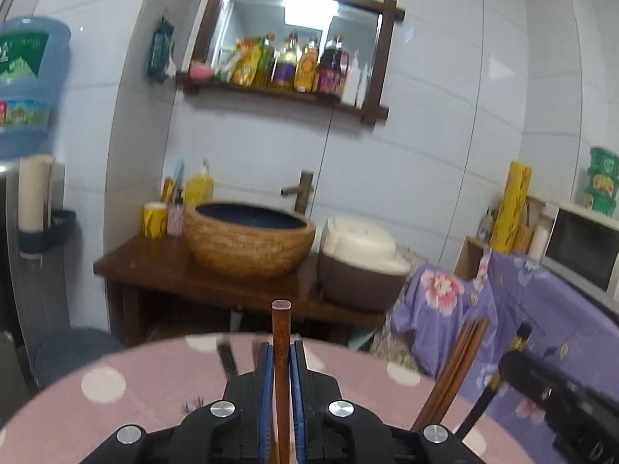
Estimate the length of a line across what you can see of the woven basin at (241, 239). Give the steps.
Physical size ~ 34.2 cm
Edge pixels: (184, 233), (310, 246)
Size in pixels = sqrt((310 - 184)**2 + (246 - 233)**2) = 127 px
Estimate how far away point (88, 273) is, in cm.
78.6
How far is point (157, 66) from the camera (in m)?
0.676
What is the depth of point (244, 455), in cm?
6.5
